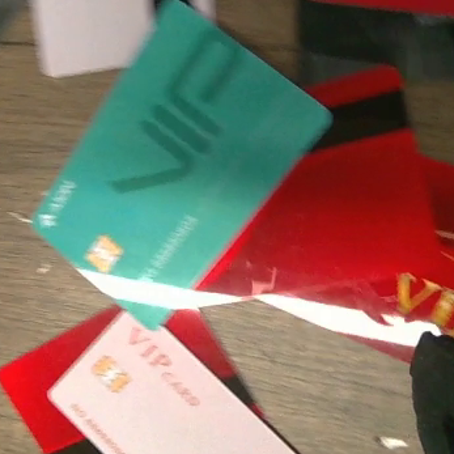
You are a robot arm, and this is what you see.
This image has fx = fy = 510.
[INFO] width across the teal VIP card at (199, 130): 5 cm
[INFO] depth reading for the teal VIP card at (199, 130): 14 cm
